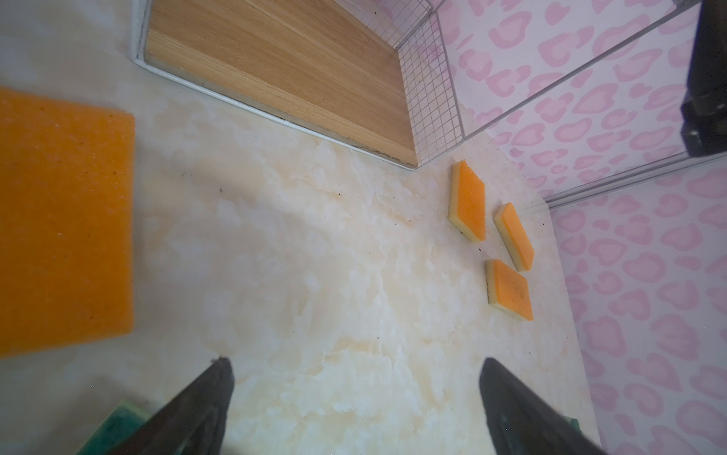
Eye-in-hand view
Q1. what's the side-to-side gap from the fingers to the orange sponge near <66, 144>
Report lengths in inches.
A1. left: 5.7 inches

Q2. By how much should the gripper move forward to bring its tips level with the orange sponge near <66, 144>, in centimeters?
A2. around 7.3 centimeters

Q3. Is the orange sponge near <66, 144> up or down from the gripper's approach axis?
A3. up

